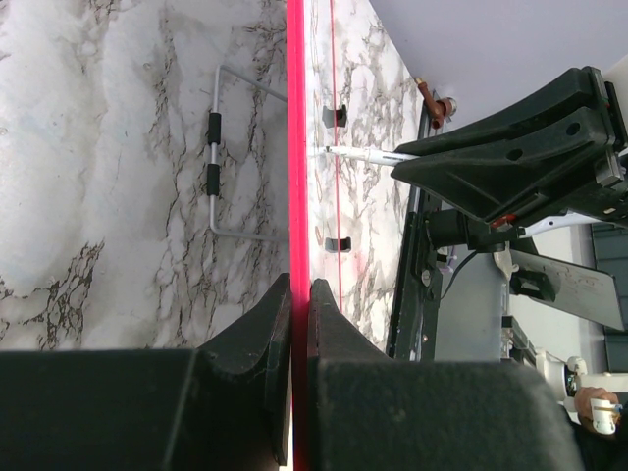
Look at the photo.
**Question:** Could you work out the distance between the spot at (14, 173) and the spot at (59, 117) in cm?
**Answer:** 4.6 cm

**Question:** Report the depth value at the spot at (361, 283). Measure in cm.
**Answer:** 48.9 cm

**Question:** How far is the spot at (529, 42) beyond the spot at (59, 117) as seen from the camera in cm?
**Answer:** 40.9 cm

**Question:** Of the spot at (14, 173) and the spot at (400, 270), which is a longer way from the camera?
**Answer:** The spot at (400, 270)

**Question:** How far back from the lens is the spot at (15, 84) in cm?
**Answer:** 22.2 cm

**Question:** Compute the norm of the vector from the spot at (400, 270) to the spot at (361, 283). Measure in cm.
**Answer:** 11.2 cm

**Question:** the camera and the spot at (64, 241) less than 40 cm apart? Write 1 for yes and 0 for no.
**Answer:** 1

